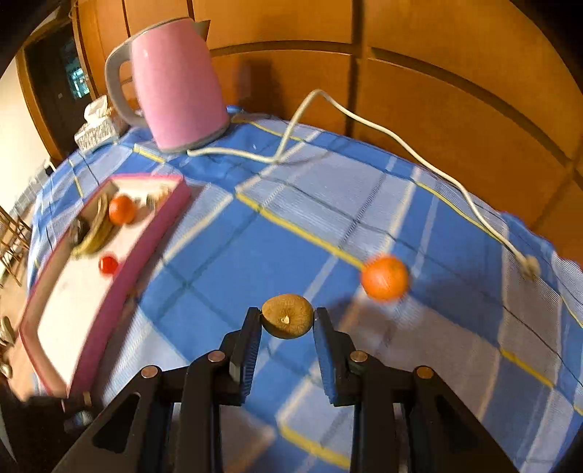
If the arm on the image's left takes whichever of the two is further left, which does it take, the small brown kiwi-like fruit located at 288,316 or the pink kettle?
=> the pink kettle
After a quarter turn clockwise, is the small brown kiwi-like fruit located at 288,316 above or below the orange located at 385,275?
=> above
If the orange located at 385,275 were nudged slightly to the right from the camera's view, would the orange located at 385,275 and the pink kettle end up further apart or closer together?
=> further apart
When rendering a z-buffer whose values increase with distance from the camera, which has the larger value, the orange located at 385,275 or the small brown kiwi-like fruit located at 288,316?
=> the orange
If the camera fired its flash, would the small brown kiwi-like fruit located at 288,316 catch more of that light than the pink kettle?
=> yes
